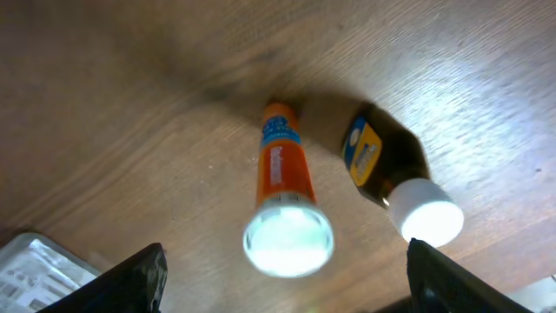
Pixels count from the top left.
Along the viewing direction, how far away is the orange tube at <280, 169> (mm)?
126 mm.
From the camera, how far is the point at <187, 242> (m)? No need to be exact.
0.28 m.
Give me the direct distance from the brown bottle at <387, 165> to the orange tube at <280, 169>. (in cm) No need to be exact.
7 cm.
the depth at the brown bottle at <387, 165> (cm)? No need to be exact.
16 cm.
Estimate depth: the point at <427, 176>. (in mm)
150 mm.
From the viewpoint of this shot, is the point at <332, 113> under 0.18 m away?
No.
